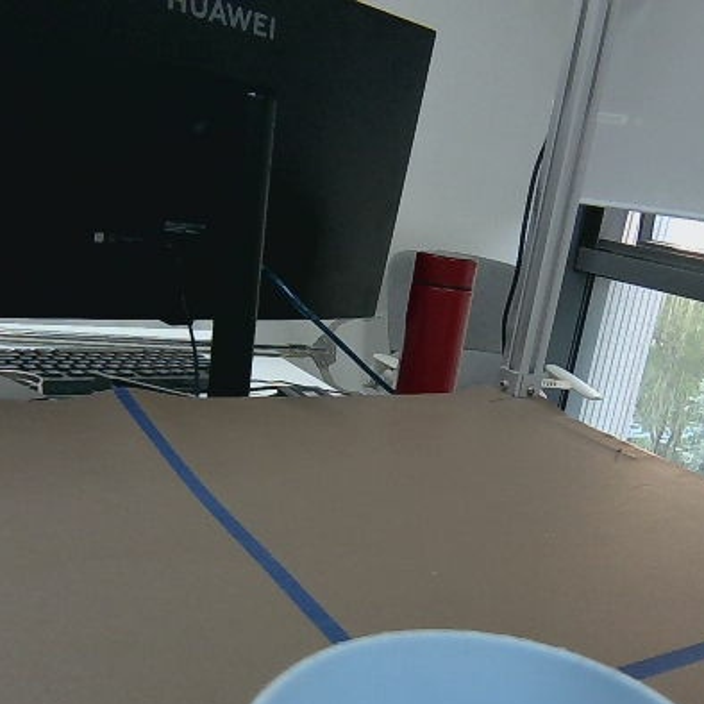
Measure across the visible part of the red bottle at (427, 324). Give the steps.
Actual size ~ 6.1 cm
Edge pixels: (406, 321), (466, 331)
Apparent size = sqrt((466 - 406)**2 + (331 - 321)**2) = 61 px
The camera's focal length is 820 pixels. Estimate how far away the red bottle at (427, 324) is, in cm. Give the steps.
Distance from the camera = focal length * actual size / apparent size = 820 * 6.1 / 61 = 82.0 cm
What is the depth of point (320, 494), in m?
0.491
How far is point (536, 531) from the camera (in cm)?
49.0
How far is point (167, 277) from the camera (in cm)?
74.0
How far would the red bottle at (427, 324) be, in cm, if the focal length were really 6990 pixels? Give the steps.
Distance from the camera = focal length * actual size / apparent size = 6990 * 6.1 / 61 = 699.0 cm
